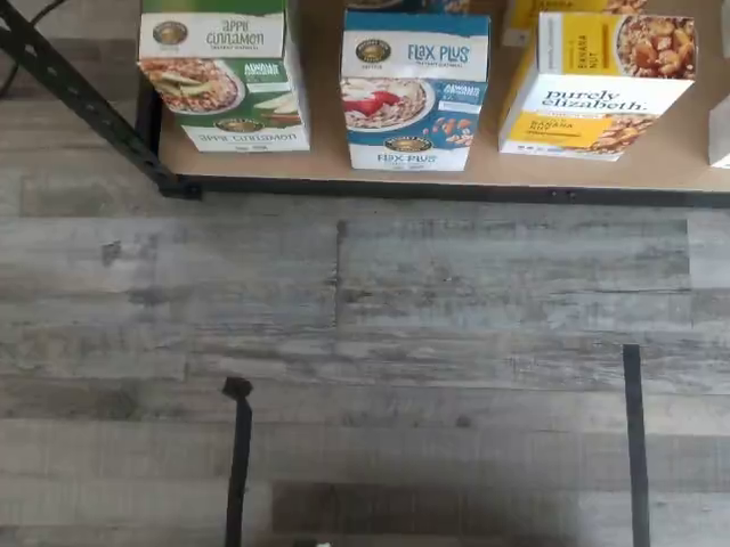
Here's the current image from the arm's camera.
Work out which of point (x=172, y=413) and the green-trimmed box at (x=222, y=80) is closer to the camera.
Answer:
the green-trimmed box at (x=222, y=80)
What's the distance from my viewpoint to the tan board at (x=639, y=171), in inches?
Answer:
approx. 30.2 inches
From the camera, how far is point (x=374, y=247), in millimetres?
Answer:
approx. 838 millimetres
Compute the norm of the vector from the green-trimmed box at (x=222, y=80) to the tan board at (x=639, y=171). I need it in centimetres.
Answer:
approx. 45.9 centimetres
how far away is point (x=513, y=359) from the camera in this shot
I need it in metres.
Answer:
approx. 0.812 metres
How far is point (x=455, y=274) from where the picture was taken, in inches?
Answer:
approx. 32.6 inches
